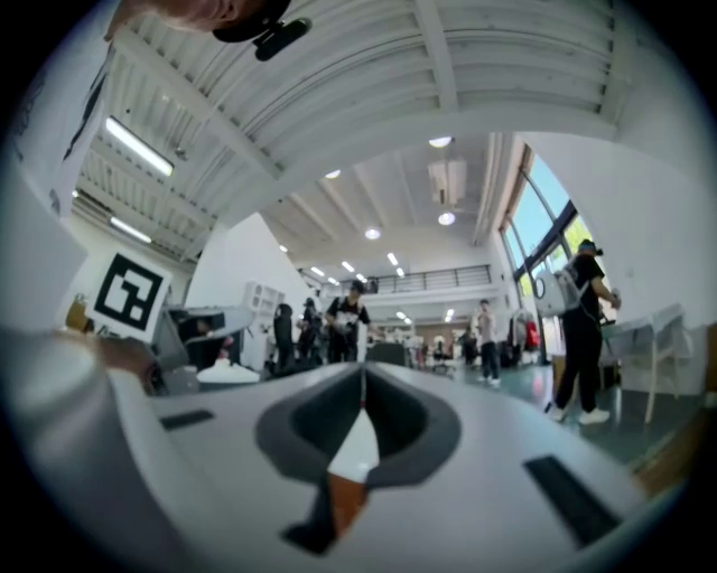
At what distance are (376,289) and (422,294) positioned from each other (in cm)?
197.5

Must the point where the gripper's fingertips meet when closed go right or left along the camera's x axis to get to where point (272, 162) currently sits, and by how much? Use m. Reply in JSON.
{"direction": "left", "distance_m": 1.019}

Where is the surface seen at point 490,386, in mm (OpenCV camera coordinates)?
(2149, 1819, 2171)

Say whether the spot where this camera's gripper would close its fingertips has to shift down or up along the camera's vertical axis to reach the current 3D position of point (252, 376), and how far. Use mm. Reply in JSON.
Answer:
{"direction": "down", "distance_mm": 612}

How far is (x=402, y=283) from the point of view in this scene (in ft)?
21.752

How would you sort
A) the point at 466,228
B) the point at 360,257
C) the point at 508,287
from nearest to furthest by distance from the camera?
the point at 508,287 → the point at 466,228 → the point at 360,257

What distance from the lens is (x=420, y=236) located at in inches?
260.56

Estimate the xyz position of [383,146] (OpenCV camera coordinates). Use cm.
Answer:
(17.5, -117.2, 123.7)

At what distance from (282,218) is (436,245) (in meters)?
6.760

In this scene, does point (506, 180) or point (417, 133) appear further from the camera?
point (506, 180)

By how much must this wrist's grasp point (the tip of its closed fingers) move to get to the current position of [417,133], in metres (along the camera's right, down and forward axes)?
(0.456, -1.279, 1.002)

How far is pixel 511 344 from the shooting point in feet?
10.976

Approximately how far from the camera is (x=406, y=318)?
275.16 inches

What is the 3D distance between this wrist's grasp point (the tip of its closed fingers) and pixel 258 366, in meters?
3.874

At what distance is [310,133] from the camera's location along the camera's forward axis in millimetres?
1284

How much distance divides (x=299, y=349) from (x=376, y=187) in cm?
557.6

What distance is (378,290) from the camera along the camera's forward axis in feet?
23.272

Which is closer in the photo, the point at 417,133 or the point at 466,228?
the point at 417,133

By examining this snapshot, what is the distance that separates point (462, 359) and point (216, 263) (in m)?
7.388

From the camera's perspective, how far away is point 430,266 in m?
6.158

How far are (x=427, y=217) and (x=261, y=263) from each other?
609.0 cm

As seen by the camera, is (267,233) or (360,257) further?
(360,257)

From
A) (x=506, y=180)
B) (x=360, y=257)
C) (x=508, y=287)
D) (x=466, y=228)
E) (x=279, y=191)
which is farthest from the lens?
(x=360, y=257)

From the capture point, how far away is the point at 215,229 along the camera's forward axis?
2158 mm

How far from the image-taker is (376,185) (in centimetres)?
543.4

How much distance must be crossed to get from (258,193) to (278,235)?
622.6 centimetres

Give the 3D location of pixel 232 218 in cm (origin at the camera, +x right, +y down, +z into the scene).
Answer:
(-200.8, -93.8, 211.0)
